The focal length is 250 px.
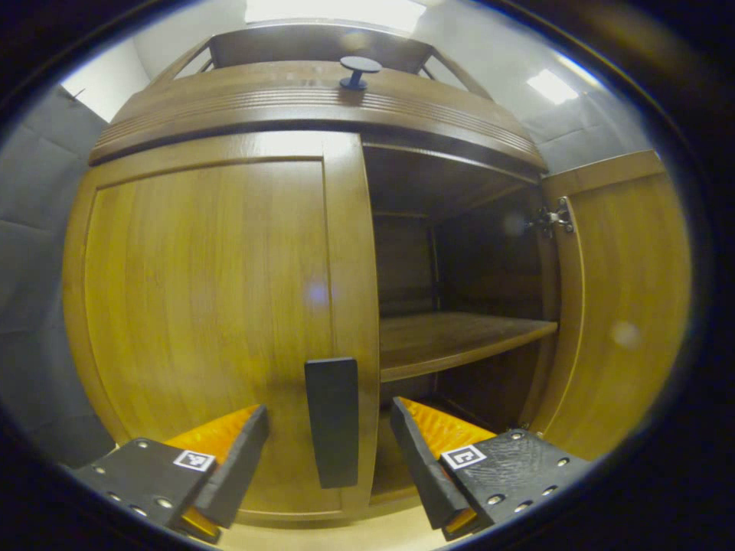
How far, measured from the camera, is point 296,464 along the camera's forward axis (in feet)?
0.444

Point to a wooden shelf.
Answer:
[452,340]

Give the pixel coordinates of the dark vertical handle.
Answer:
(332, 421)

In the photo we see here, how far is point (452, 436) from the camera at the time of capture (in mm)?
85

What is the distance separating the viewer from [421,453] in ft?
0.246

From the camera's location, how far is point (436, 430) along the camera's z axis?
0.092m

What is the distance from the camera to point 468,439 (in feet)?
0.261
